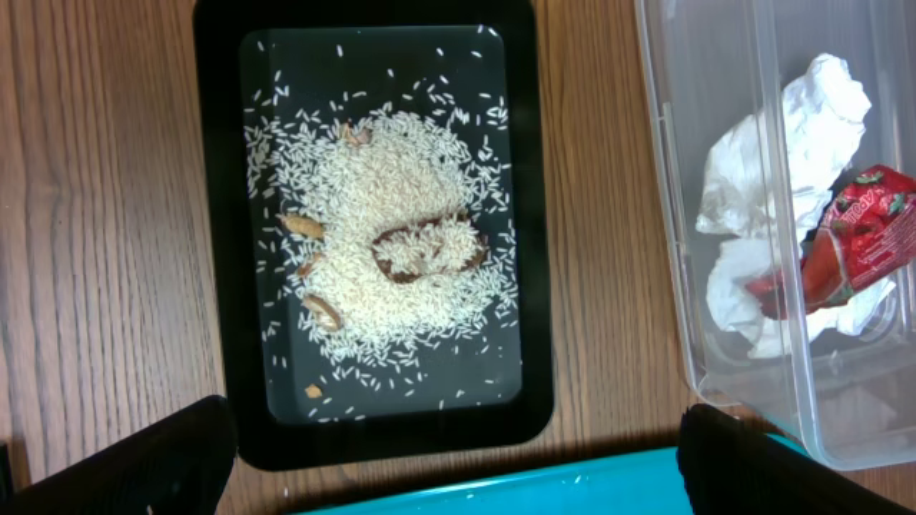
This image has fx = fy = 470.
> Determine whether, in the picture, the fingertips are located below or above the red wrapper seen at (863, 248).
below
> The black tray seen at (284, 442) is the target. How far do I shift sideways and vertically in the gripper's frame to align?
11.2 cm left, 16.2 cm down
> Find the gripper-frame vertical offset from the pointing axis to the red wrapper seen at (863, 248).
5.4 cm down
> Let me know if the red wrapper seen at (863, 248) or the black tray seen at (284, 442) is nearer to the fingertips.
the black tray
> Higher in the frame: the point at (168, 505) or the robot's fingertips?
the robot's fingertips
